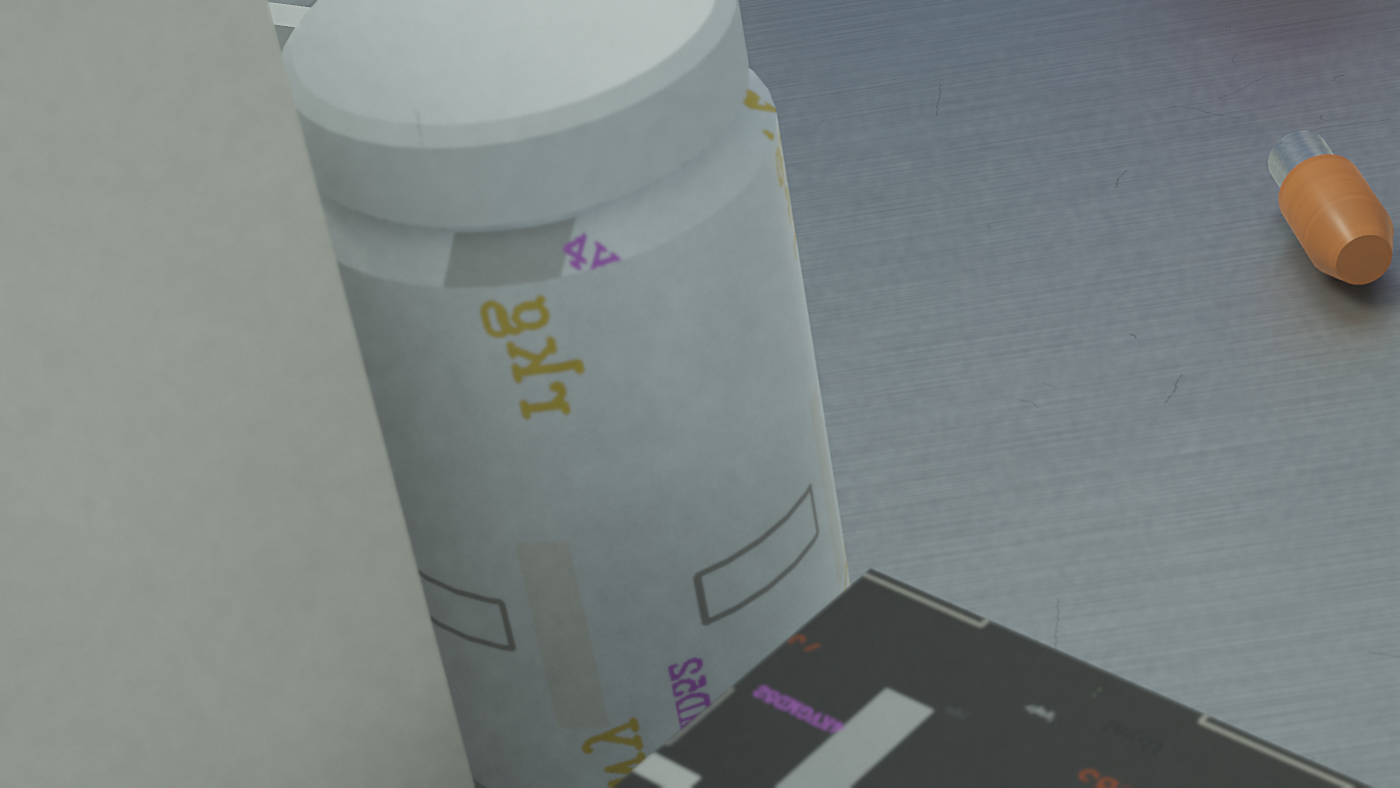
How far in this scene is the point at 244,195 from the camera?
0.31m

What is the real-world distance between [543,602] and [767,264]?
0.173 ft

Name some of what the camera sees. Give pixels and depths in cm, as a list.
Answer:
- jar (577,356): 36.0 cm

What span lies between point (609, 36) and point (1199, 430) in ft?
0.53

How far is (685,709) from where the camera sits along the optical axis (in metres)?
0.39

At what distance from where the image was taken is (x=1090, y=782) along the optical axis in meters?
0.32

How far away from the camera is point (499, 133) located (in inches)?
13.61

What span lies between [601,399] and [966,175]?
0.21 metres

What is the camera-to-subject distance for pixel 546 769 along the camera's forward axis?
1.317ft

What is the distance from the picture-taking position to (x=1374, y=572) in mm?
448

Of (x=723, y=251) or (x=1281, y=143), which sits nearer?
(x=723, y=251)

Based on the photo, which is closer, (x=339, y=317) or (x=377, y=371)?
(x=339, y=317)

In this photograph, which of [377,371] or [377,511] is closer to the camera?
[377,511]

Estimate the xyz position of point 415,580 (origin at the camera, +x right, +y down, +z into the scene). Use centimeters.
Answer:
(-3.3, 2.2, 34.2)

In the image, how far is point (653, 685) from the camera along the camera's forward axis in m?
0.39

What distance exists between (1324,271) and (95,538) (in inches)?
10.17

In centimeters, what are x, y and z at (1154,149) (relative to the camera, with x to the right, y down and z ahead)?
(8.5, -4.6, 55.5)

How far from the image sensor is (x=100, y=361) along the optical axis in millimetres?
309
